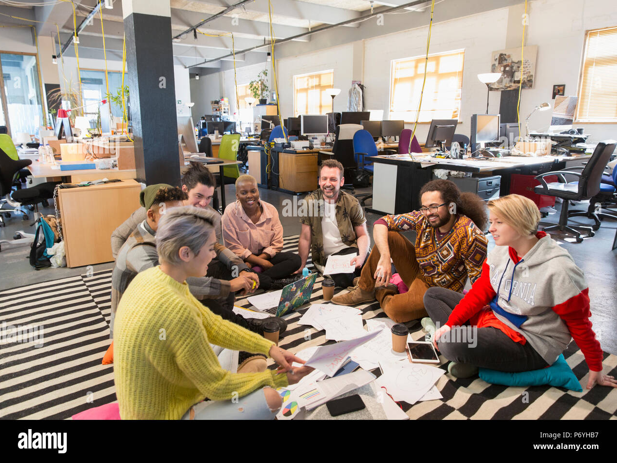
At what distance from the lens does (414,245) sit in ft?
9.13

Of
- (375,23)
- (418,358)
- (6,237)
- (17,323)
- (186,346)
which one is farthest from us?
(375,23)

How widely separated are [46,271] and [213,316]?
298 centimetres

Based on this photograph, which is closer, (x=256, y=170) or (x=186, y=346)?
(x=186, y=346)

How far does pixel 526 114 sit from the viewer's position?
7.36 metres

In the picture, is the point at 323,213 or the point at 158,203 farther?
the point at 323,213

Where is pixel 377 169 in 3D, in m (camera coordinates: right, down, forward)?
(0.95, -0.85, 5.49)

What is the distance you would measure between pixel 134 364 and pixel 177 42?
12949 millimetres

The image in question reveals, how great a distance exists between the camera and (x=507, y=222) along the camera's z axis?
5.77 feet

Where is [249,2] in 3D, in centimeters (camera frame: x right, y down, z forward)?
(-115, -451, 786)

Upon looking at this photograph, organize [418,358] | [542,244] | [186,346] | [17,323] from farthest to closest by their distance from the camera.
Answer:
[17,323]
[418,358]
[542,244]
[186,346]

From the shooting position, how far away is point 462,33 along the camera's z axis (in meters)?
8.13

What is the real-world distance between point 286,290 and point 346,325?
44 cm

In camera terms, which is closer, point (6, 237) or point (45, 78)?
point (6, 237)

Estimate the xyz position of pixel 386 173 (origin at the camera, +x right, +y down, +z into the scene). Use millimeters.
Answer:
(1045, -777, 5325)

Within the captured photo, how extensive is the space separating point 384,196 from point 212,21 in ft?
24.4

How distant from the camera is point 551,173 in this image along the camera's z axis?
454 centimetres

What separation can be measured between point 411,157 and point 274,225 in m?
2.69

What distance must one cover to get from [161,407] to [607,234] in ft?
17.5

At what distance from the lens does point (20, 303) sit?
295 cm

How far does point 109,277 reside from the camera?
3.47 metres

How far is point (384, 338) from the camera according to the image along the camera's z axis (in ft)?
7.62

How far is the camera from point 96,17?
32.6 feet
